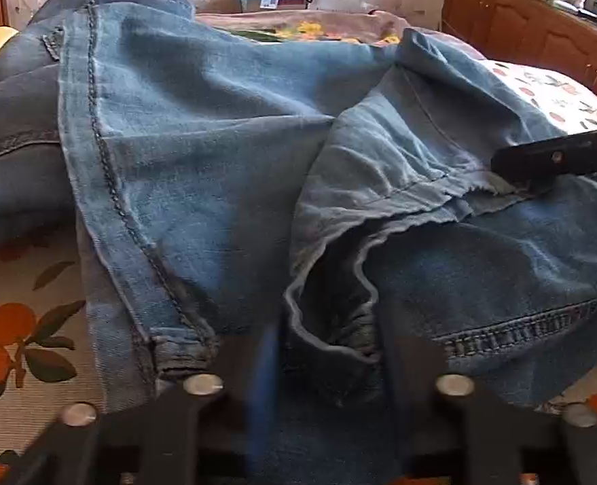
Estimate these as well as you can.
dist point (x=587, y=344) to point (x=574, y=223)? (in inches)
Roughly 2.0 inches
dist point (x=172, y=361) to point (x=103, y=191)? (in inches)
Roughly 2.6 inches
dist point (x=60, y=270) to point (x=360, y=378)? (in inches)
Roughly 5.9 inches
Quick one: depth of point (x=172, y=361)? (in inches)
Roughly 4.5 inches
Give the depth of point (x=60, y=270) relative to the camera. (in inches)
Roughly 7.0 inches
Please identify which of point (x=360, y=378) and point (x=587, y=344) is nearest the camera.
Point (x=360, y=378)
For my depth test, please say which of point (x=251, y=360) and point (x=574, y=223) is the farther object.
Point (x=574, y=223)
